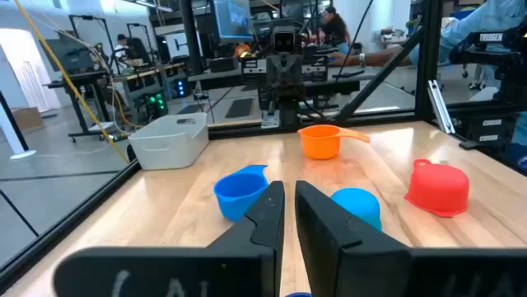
**Viewing this image upside down (turned, not mirrored), which side of the blue cup at 239,189 is the red cup at 438,193 on, right or left?
A. right
B. left**
B. left

**Which side of the red cup at 438,193 would you tap to send it toward the middle of the picture, right or left?
A. right
B. left**
A. right

